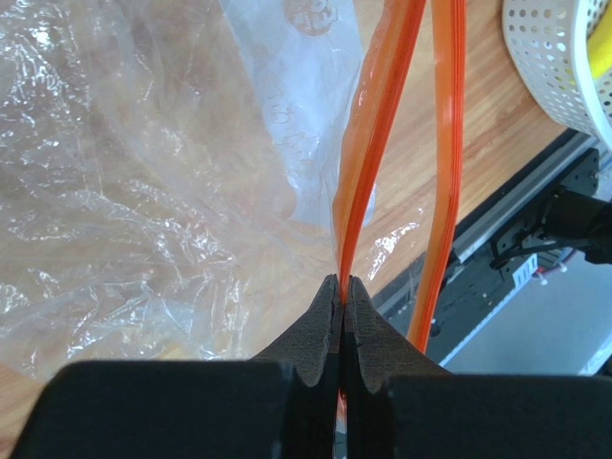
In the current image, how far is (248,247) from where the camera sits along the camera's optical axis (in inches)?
11.83

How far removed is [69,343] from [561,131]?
0.505 meters

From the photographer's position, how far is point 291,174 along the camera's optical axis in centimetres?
29.7

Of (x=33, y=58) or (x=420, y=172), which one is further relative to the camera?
(x=420, y=172)

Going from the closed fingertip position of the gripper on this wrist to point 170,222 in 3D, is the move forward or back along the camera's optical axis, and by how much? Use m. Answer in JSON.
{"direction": "forward", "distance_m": 0.119}

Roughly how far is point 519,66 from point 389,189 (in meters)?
0.165

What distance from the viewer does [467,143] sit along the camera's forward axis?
37.6 centimetres

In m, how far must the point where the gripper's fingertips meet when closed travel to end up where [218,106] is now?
0.158

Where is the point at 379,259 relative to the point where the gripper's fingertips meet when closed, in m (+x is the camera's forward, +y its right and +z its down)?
(0.223, 0.054, 0.007)

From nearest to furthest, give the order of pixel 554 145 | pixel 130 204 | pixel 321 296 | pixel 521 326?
pixel 321 296 → pixel 130 204 → pixel 554 145 → pixel 521 326

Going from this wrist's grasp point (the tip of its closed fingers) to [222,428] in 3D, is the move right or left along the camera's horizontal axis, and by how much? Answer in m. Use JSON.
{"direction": "left", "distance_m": 0.020}

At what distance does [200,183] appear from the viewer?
268mm

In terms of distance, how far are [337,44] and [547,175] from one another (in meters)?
0.320

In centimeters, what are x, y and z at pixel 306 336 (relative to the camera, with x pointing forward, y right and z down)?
(9.0, 0.0, 2.3)

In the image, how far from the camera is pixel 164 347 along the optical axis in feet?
0.970

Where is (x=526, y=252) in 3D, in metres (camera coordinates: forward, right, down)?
(0.460, 0.259, 0.026)

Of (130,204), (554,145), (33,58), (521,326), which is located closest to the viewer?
(33,58)

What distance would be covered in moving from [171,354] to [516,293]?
427 mm

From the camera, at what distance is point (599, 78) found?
0.423m

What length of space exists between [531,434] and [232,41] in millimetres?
259

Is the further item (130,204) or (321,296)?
(130,204)

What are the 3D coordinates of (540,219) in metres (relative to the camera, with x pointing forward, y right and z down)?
(0.463, 0.277, -0.012)

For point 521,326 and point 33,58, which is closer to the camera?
point 33,58

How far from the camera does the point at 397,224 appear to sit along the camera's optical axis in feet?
1.205

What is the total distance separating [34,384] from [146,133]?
165 millimetres

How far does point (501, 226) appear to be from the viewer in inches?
17.58

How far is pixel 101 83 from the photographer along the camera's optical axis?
22.4 cm
